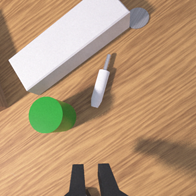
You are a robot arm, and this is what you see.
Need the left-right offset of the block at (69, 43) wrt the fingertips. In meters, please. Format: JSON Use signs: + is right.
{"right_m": -0.015}

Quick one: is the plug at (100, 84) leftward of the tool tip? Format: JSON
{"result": false}

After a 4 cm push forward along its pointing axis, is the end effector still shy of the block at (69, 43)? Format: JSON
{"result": true}

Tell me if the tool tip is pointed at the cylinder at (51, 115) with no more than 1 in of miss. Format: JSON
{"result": false}

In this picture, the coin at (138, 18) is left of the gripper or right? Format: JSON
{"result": "right"}

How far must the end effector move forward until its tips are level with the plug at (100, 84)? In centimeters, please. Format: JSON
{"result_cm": 6.3}

